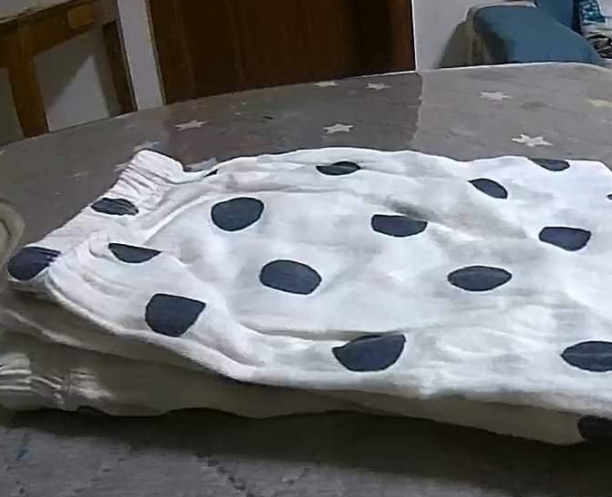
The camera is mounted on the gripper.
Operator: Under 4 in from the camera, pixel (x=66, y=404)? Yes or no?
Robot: no
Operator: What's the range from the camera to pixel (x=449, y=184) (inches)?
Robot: ~10.0 in
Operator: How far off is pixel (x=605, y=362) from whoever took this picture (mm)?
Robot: ~153 mm
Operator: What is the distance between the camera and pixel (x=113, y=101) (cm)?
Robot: ~225.8 cm
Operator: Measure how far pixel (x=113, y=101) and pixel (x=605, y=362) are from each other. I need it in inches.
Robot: ~90.7 in
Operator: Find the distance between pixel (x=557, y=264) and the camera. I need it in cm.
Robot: ~19.7 cm
